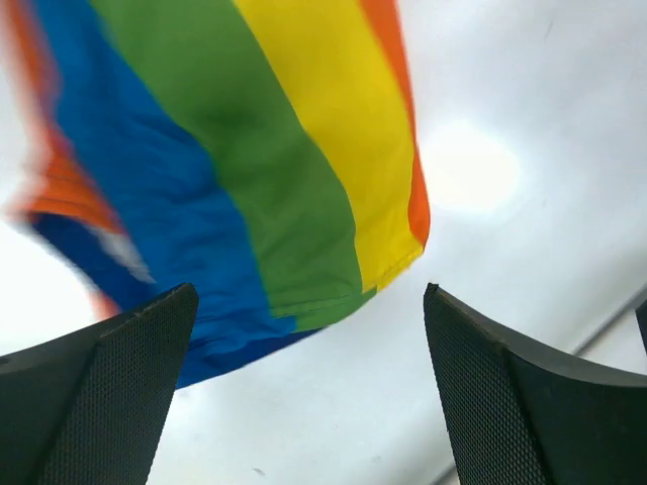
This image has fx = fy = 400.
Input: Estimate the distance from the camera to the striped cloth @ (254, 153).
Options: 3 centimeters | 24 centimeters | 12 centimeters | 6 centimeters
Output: 24 centimeters
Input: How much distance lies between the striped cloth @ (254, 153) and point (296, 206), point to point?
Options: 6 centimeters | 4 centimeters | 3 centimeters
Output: 4 centimeters
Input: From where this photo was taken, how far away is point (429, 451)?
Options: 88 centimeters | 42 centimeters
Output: 42 centimeters
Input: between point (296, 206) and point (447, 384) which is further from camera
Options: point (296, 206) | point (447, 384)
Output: point (296, 206)
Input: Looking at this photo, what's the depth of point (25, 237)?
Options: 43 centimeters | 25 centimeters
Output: 25 centimeters
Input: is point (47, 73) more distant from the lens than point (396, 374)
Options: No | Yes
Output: No
